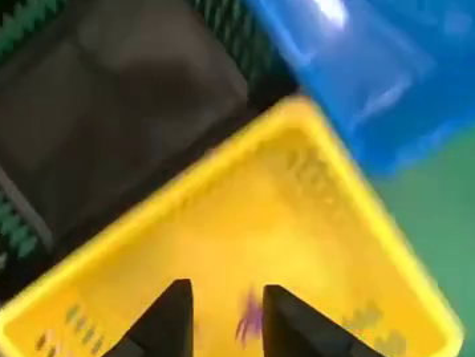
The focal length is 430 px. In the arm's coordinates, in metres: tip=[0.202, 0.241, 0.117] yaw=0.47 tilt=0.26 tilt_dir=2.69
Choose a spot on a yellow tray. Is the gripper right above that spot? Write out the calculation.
Yellow tray: at (291, 216)
Spot straight below the gripper: (240, 236)
Gap right in the picture ≈ 0.024 m
Gap up in the picture ≈ 0.009 m
Picture right, in the arm's axes = (cos(yaw), sin(yaw)) = (cos(0.47), sin(0.47)) = (0.892, 0.453)
Picture up, in the arm's axes = (-sin(yaw), cos(yaw)) = (-0.453, 0.892)
Move = gap right × picture right + gap up × picture up = 0.024 × (0.892, 0.453) + 0.009 × (-0.453, 0.892) = (0.017, 0.019) m
Target = tip + move = (0.202, 0.241) + (0.017, 0.019) = (0.219, 0.260) m
Length of the move = √(0.017² + 0.019²) = 0.025 m
Lined up (within 0.02 m)? 0.025 ≥ 0.02, so no
